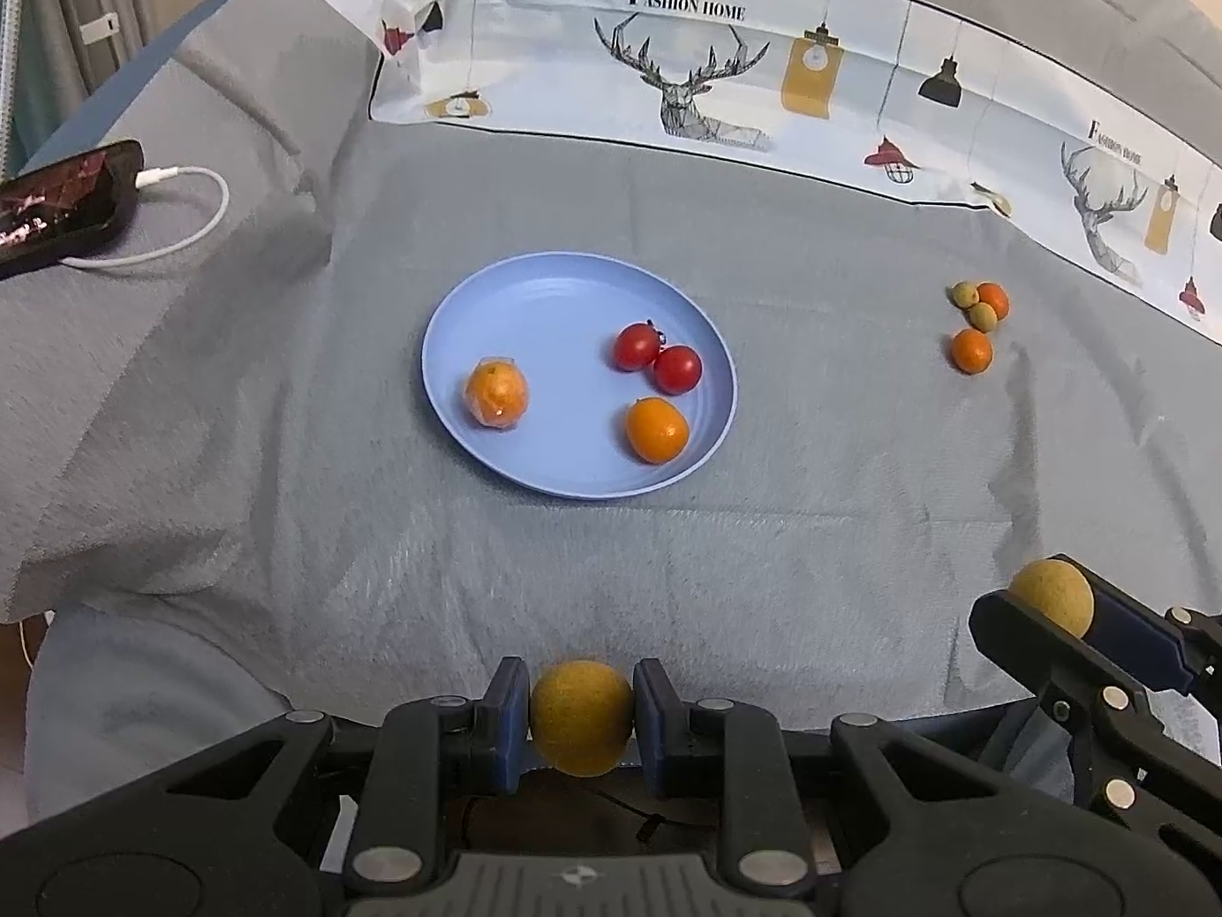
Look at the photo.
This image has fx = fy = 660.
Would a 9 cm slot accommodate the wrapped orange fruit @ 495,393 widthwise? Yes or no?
yes
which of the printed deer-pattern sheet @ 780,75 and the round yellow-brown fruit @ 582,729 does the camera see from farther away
I think the printed deer-pattern sheet.
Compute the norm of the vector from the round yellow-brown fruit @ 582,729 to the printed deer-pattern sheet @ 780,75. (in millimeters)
About 740 mm, straight-line.
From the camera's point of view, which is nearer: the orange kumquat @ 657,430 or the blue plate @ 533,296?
The orange kumquat is closer.
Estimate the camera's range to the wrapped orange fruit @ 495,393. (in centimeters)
About 35.6 cm.
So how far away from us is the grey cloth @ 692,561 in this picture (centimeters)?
I'd say 36.8 cm.
